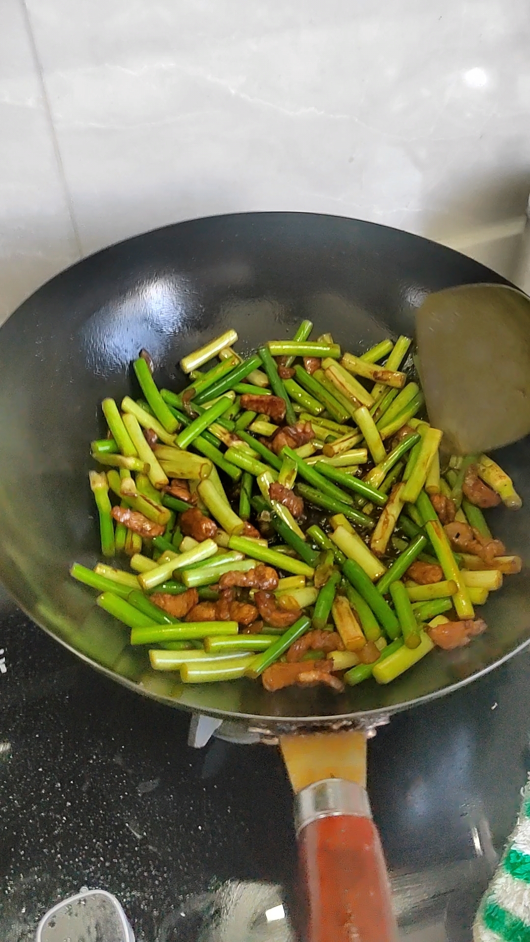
The depth at the stir-fried food in wok at pixel column 293, row 516 is 59.8 centimeters.
The range from the camera to point column 203, row 661 is 51.8 centimeters.
The cooked meat strip at pixel column 291, row 672 has a depth from the camera of 51.7 centimeters.
Point column 459, row 302 sits 63.4 centimeters from the camera.
Point column 47, row 497 has a depth from the camera of 55.8 centimeters.
The picture puts point column 172, row 261 at a depth of 63.6 centimeters.
The distance from point column 172, row 261 to point column 459, row 302 is 18.1 centimeters.
